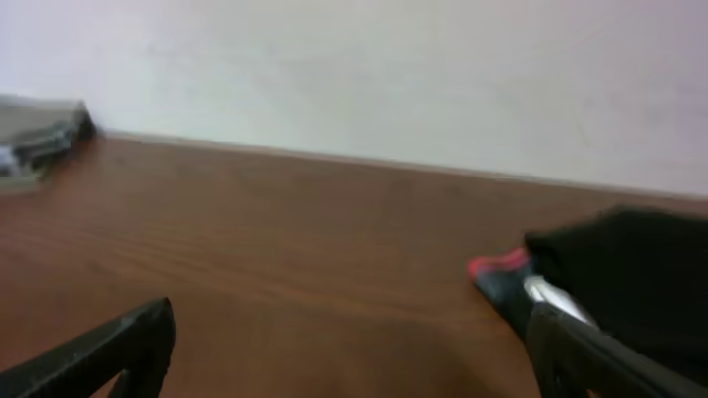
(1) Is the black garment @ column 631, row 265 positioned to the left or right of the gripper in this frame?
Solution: right
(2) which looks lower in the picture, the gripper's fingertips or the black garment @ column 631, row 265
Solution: the gripper's fingertips
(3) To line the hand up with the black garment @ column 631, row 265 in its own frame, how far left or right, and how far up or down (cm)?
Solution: right 25.6, down 12.2
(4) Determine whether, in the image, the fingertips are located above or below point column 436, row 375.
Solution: above
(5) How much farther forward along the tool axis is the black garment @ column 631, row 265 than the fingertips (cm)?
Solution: 20.1
